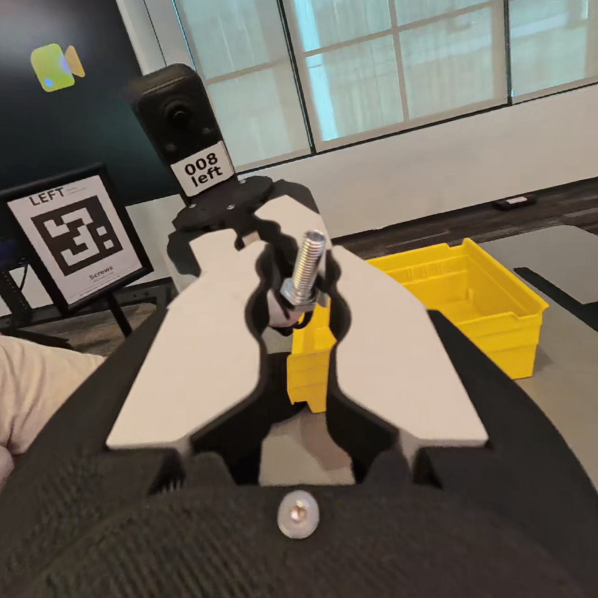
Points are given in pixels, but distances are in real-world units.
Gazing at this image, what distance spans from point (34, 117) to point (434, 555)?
1762 millimetres

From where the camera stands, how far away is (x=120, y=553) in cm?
5.0

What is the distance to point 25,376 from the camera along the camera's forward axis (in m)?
0.399

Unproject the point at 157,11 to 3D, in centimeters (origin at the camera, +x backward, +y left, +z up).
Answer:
(-229.4, 97.5, 200.4)

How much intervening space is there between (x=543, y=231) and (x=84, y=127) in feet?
5.028

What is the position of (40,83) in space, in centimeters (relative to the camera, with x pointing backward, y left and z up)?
(-124.0, 94.1, 79.3)

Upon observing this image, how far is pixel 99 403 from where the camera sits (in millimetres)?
73

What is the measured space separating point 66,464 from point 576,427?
44.0cm

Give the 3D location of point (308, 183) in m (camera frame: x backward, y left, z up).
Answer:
(-2.835, -0.080, 0.970)

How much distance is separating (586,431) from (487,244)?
1.512 ft

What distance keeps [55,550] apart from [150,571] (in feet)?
0.053

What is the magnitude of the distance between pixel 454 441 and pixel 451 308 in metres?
0.557

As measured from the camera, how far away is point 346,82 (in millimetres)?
2558

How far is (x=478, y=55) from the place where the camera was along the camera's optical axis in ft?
8.028

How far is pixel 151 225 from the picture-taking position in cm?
274.9

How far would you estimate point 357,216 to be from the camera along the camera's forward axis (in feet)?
9.696

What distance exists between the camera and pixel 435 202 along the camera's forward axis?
288.8 centimetres

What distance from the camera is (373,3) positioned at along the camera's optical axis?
7.577 feet
